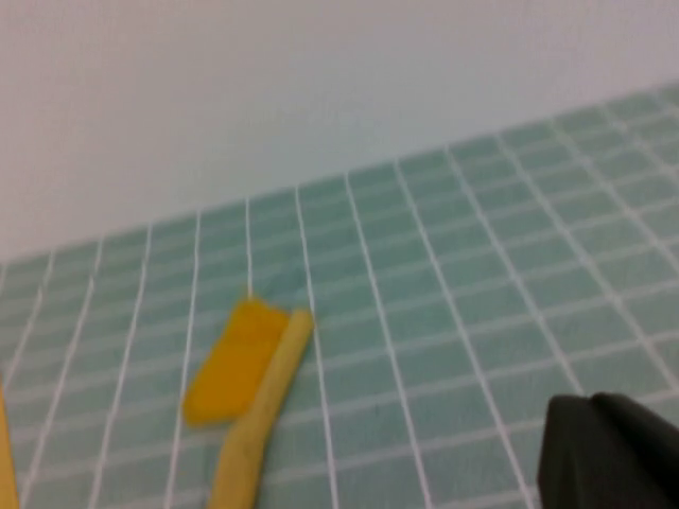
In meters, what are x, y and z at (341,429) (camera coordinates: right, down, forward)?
(0.002, 0.093, 0.372)

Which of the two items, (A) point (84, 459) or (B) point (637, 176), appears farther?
(B) point (637, 176)

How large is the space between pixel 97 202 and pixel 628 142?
455 millimetres

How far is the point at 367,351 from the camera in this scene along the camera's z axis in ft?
1.362

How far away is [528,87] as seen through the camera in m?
0.556

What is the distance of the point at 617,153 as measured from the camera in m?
0.516

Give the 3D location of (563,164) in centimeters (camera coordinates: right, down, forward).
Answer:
(18.2, -8.4, 52.1)

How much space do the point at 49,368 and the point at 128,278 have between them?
3.92 inches

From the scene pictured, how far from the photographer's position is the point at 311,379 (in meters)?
0.408

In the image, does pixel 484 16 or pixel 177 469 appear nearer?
pixel 177 469

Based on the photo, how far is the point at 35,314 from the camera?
534 mm

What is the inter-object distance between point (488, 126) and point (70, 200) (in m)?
0.378

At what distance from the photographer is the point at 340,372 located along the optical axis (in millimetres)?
406

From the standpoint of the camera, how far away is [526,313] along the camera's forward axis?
0.409 m

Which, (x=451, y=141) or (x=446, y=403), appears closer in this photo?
(x=446, y=403)

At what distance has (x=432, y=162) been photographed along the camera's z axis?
0.569m

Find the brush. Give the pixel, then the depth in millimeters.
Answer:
(244, 454), 353 millimeters

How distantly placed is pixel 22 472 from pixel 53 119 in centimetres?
27.9
